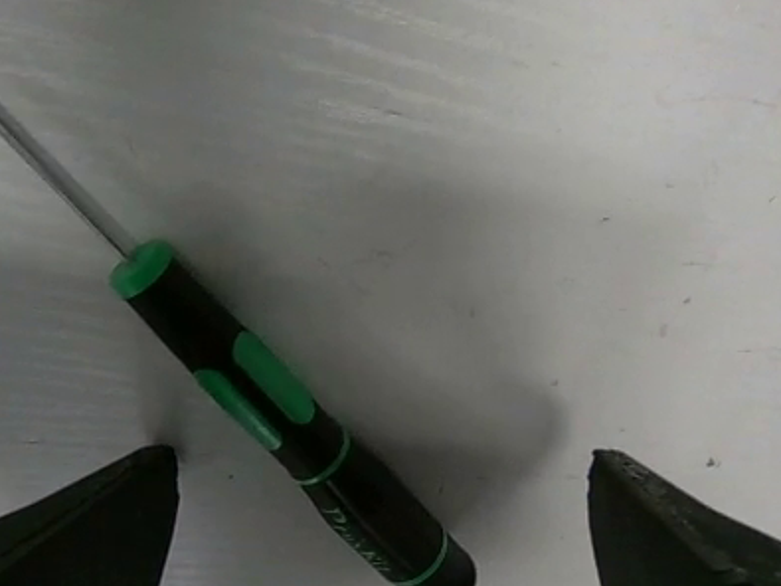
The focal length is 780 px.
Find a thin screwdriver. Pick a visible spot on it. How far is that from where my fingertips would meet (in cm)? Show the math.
Where the fingertips would meet: pixel (378, 465), depth ≈ 14.9 cm
Thin screwdriver: pixel (362, 499), depth ≈ 14.9 cm
Ahead = object depth - fingertip depth = 14.9 - 14.9 = 0.0 cm
Right of the fingertips ≈ -0.3 cm
Down from the fingertips ≈ 0.7 cm
Distance = √(ahead² + right² + down²) = √(0.0² + (-0.3)² + 0.7²) = 0.8 cm
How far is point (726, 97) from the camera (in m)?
0.13
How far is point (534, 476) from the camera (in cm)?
17.2
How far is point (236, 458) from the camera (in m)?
0.15
